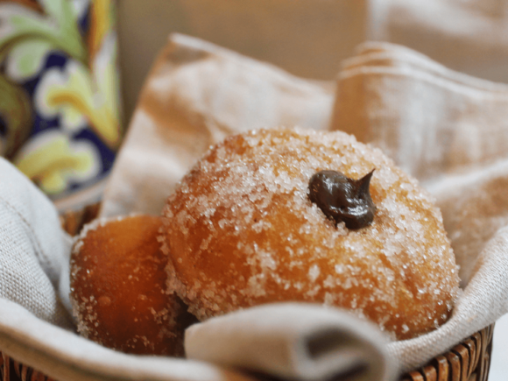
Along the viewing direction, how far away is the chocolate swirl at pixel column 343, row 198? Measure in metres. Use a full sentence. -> The camera sees the chocolate swirl at pixel column 343, row 198 at a depth of 0.175 meters.
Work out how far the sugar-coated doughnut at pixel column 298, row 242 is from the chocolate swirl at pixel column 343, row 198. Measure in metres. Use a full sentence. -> The real-world distance between the sugar-coated doughnut at pixel column 298, row 242 and the chocolate swirl at pixel column 343, row 198 is approximately 0.017 meters.
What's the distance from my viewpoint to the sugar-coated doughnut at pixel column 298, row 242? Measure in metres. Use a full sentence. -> Measured from the camera, the sugar-coated doughnut at pixel column 298, row 242 is 0.172 meters away.
